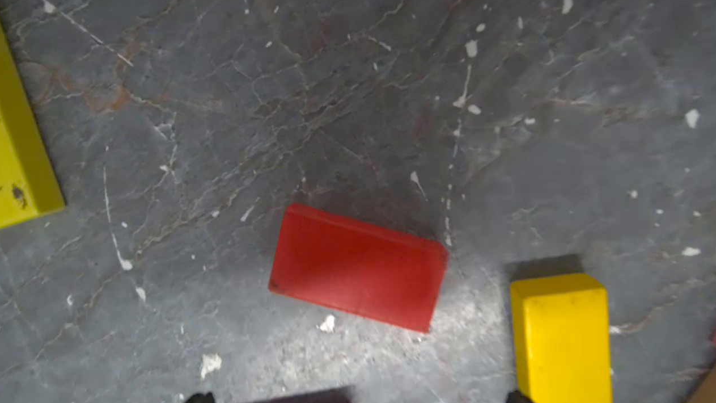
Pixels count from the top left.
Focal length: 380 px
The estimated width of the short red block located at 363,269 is 1.2 inches.
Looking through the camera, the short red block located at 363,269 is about 5.4 inches away.
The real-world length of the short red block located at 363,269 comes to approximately 2.3 inches.
